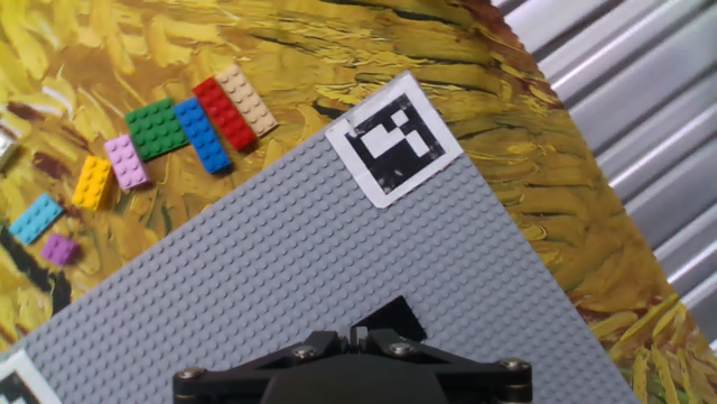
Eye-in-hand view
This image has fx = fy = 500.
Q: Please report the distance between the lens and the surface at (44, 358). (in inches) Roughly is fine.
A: It's about 11 in away.
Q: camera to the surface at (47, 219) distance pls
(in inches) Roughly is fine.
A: Around 11 in.
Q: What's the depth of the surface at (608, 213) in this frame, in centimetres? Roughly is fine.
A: Roughly 31 cm from the viewpoint.
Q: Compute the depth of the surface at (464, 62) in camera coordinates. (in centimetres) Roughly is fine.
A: I'd say 30 cm.
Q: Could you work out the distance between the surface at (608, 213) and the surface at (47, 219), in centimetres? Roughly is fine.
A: roughly 32 cm
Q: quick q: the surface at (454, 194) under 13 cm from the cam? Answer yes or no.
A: No.
